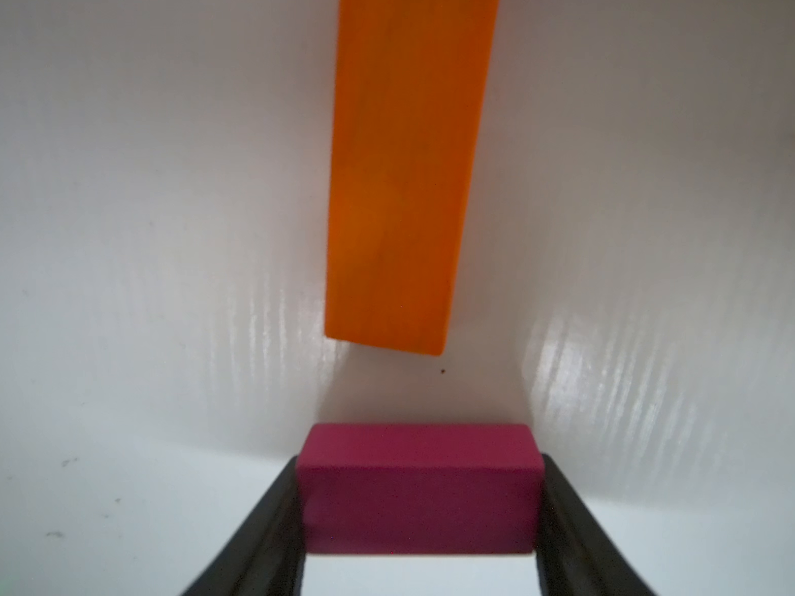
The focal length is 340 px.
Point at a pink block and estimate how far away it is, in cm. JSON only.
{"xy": [405, 489], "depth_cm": 8.4}
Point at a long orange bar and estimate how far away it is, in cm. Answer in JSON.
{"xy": [415, 34], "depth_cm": 6.7}
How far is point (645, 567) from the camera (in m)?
0.11
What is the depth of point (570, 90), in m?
0.08
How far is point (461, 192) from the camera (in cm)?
7.3
